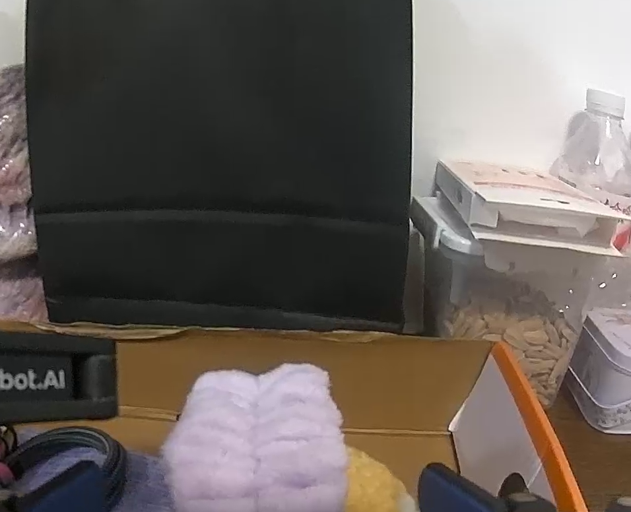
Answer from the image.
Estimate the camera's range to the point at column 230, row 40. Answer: 0.261 metres
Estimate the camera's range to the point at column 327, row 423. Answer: 0.157 metres
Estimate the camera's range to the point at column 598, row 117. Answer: 0.325 metres
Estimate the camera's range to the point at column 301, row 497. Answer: 0.129 metres
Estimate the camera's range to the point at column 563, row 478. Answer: 0.159 metres
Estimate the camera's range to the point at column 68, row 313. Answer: 0.326 metres
